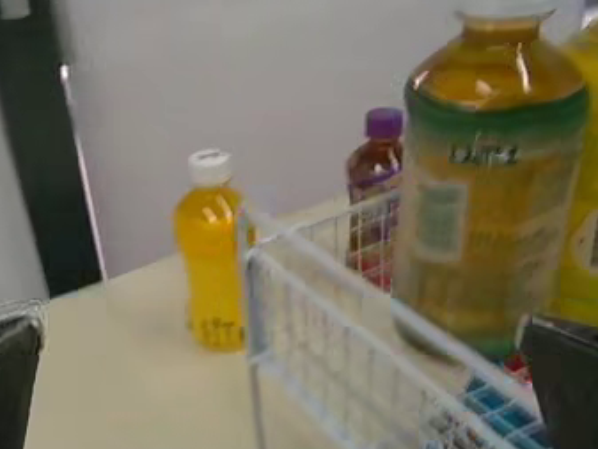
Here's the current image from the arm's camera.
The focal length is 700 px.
From the camera's viewpoint, the farther of pixel (x=107, y=208) and pixel (x=504, y=0) is pixel (x=107, y=208).
The z-distance from the camera to pixel (x=375, y=162) is 57 cm.
Measured from the camera, pixel (x=86, y=153) is 73 cm away.
The estimated depth of the amber bottle at (x=494, y=180) from the camera is 24 cm.
Pixel (x=105, y=222) lies at roughly 77 cm from the camera.
As for pixel (x=219, y=75) and pixel (x=446, y=281), the farther away is pixel (x=219, y=75).
Pixel (x=105, y=222) lies at a distance from the amber bottle at (x=494, y=180) of about 61 cm.
